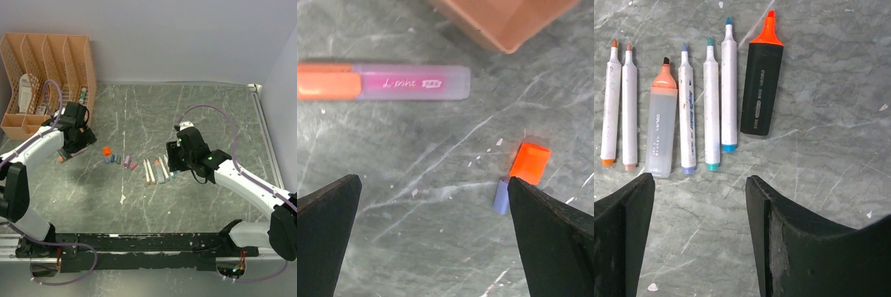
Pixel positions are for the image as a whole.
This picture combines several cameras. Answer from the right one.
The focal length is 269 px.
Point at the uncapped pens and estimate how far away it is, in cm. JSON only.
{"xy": [686, 111], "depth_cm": 23.0}
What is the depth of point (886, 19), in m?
0.21
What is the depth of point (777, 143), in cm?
23.6
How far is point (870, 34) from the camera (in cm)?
21.5
